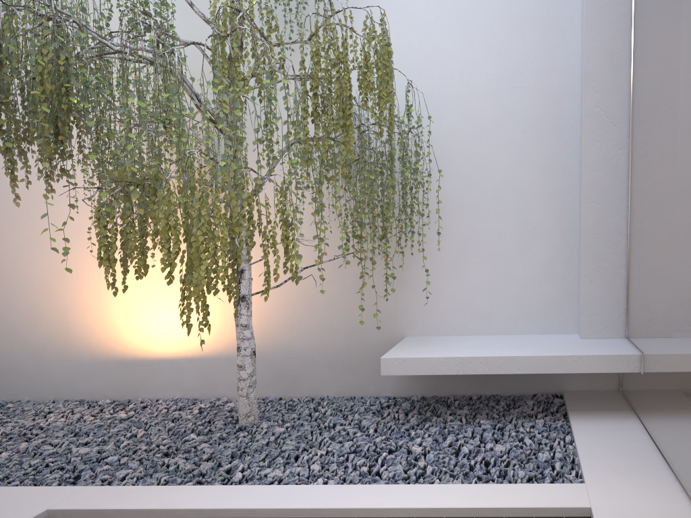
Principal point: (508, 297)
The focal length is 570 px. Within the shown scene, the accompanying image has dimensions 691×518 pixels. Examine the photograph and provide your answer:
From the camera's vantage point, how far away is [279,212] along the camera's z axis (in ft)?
8.00

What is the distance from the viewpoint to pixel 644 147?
3083mm

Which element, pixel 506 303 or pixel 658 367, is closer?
pixel 658 367

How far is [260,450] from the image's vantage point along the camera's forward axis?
2946mm

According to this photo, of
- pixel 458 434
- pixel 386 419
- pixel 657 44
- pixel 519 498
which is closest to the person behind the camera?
pixel 519 498

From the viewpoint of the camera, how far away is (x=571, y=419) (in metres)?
3.22

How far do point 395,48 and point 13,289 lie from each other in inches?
121

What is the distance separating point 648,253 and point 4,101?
304 cm

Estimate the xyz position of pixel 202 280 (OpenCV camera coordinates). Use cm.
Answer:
(-115, -6, 215)

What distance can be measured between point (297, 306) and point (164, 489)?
1.63 m

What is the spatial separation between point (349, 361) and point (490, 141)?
1.74 meters

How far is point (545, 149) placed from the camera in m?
3.70

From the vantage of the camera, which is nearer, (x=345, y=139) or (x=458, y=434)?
(x=345, y=139)

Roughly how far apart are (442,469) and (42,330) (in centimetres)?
327

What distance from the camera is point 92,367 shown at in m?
3.96

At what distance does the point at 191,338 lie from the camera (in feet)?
12.8

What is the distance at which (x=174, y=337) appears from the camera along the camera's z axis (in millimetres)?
3913

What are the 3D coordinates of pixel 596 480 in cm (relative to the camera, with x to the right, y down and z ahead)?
(40, 78, 241)

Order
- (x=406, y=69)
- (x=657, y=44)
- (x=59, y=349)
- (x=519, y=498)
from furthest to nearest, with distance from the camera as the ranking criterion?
(x=59, y=349) > (x=406, y=69) > (x=657, y=44) > (x=519, y=498)

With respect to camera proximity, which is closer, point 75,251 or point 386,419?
point 386,419

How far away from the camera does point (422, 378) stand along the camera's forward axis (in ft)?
12.7

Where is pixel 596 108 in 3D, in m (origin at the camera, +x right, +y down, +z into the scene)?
(0.54, -1.16, 3.48)

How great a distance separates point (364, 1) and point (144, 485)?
9.93ft
